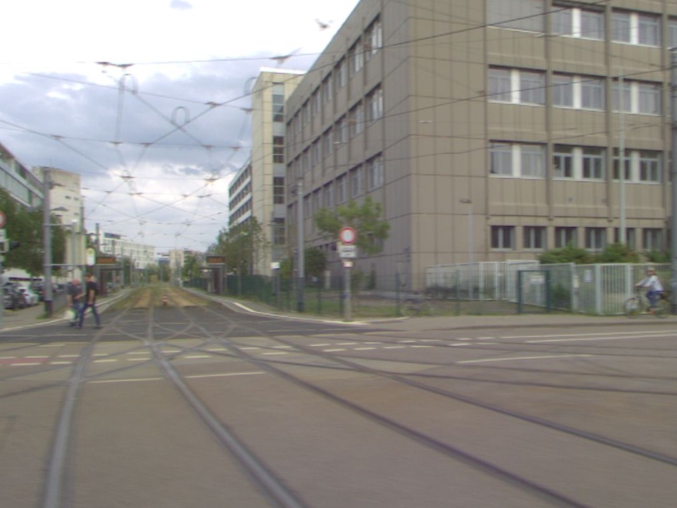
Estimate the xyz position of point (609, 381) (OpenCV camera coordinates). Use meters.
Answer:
(3.91, 1.76, 9.44)

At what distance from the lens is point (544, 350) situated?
13.9 metres

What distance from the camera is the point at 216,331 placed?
20761 millimetres

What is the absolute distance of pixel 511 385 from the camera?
9.34m

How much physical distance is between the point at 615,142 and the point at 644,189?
389cm

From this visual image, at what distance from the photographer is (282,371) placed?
37.4 feet

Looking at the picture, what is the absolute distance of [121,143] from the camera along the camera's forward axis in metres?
20.8

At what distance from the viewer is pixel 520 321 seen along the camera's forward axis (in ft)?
73.0

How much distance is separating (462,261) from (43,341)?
28433 mm

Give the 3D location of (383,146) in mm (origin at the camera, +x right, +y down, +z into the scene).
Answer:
(3119, -7045, 46435)

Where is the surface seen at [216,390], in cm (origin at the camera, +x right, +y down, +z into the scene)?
(-167, 181, 939)

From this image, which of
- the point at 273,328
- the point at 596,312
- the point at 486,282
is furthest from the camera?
the point at 486,282

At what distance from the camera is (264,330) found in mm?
20958

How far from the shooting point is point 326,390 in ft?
30.1

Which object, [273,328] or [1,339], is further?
[273,328]

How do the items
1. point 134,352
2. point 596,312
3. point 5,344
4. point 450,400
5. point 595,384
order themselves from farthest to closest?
point 596,312 → point 5,344 → point 134,352 → point 595,384 → point 450,400

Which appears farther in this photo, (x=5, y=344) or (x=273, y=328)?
(x=273, y=328)

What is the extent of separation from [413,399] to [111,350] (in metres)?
9.48

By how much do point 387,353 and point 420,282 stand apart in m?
28.0

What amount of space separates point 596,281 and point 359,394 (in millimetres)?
24066

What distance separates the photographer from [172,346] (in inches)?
641

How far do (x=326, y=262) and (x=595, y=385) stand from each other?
48.0 metres

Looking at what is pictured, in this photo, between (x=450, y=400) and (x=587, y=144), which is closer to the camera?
(x=450, y=400)
